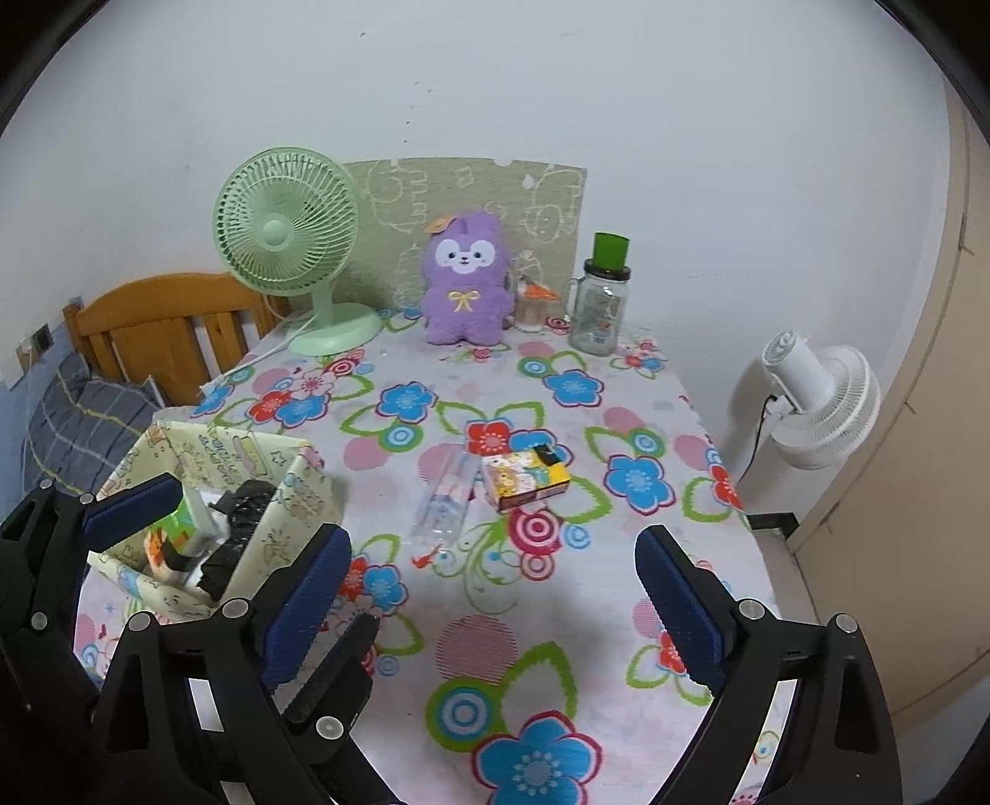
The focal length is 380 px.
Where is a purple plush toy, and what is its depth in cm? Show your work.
Location: (465, 261)
Edges: (424, 278), (505, 278)
Size in the image = 505 - 424 = 81 px
Physical size ~ 12.5 cm
Depth = focal length * physical size / size in the image = 380 * 12.5 / 81 = 58.6 cm
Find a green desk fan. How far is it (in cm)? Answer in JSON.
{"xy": [286, 208], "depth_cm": 36.7}
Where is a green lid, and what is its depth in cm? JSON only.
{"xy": [610, 249], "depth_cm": 48.3}
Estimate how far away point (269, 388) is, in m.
0.47
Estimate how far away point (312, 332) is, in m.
0.56
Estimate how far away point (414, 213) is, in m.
0.58
